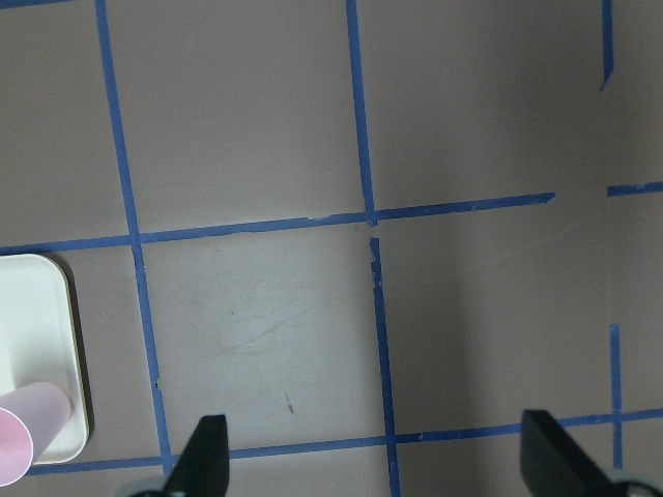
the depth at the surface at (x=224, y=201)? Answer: The depth of the surface at (x=224, y=201) is 48.3 cm.
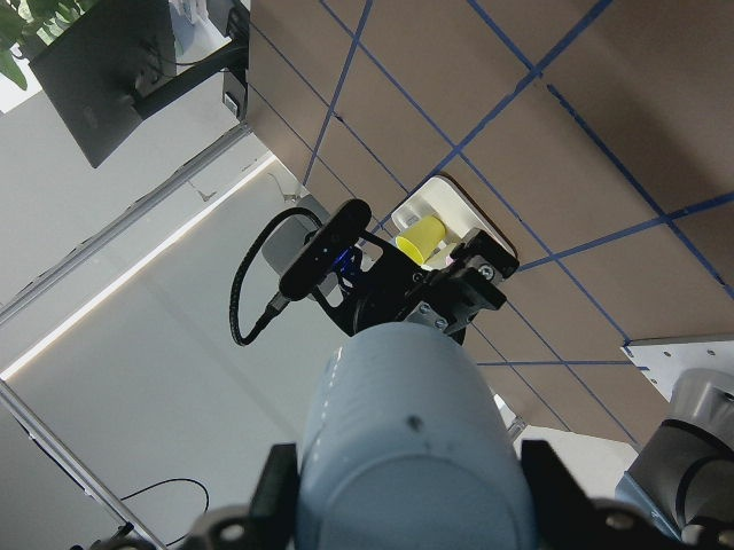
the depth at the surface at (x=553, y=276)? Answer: The depth of the surface at (x=553, y=276) is 92.5 cm.
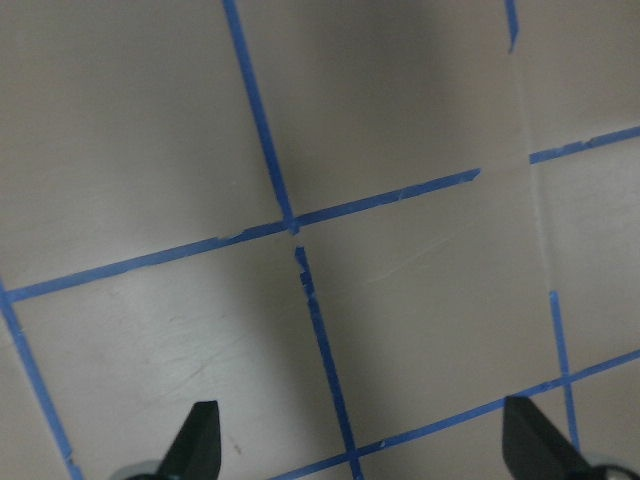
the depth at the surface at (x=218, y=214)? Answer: The depth of the surface at (x=218, y=214) is 39.2 cm.
